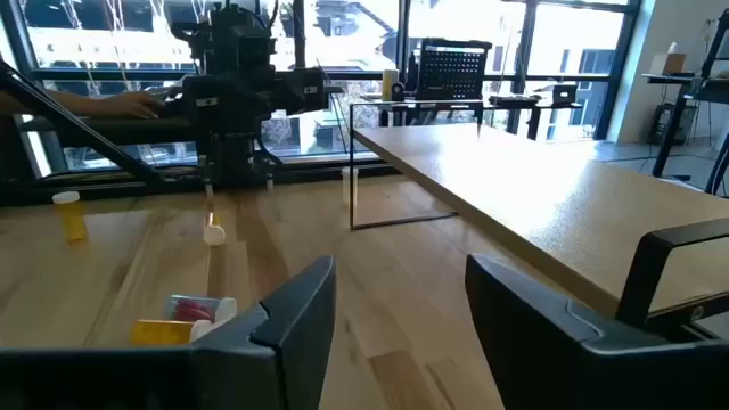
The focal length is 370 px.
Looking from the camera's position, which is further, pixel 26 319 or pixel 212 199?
pixel 212 199

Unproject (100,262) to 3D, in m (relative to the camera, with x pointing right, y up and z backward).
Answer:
(-0.323, -0.069, -0.435)

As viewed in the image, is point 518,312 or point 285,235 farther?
point 285,235

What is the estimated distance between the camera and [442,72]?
225.1cm

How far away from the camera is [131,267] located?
43.0 centimetres

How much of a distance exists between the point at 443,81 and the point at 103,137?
78.21 inches

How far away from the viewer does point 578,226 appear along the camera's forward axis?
226mm

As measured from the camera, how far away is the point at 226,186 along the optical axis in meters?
0.673

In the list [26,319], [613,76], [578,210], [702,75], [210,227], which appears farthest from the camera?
[613,76]

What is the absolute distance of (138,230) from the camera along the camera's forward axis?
51.6 centimetres

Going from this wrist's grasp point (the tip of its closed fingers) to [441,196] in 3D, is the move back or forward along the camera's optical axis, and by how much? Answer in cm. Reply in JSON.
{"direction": "forward", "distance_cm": 17.6}

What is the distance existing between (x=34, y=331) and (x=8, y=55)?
3.364m

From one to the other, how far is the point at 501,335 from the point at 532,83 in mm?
4555

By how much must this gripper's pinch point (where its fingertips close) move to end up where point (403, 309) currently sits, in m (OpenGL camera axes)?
(0.022, -0.088, -0.267)

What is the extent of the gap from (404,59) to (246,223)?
326.3 cm

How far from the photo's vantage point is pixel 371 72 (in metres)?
3.446

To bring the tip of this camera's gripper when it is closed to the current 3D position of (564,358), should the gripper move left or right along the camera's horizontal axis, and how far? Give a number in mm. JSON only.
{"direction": "right", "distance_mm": 22}

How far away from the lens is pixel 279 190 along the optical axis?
67.7 cm

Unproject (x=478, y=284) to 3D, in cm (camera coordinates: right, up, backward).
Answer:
(2.8, -2.1, -9.6)

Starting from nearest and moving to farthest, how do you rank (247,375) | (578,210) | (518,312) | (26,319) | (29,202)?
(247,375)
(518,312)
(578,210)
(26,319)
(29,202)

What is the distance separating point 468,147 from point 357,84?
3.236 metres

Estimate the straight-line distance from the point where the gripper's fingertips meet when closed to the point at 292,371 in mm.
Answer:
53

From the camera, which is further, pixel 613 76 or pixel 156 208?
pixel 613 76

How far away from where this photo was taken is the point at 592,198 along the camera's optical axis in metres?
0.272

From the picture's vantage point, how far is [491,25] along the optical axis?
11.706 feet

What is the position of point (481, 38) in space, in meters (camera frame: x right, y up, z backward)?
(1.072, 1.630, -3.588)

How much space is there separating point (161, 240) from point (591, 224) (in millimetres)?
495
